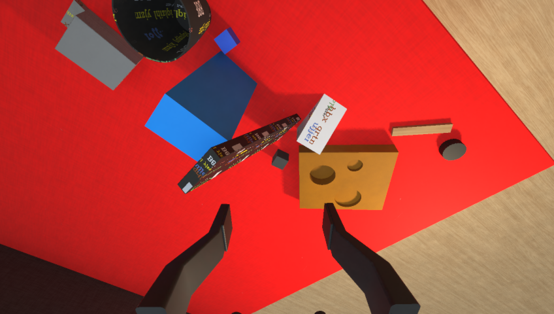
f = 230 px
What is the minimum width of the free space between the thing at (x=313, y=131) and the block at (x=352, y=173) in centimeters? 0.7
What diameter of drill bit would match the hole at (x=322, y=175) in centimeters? 4.6
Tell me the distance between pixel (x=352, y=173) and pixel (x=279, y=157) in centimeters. 13.1
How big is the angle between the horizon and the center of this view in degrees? 54
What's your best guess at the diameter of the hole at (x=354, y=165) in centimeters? 2.6
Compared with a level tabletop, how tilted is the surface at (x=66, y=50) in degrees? 11
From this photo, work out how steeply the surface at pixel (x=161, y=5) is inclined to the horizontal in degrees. 81
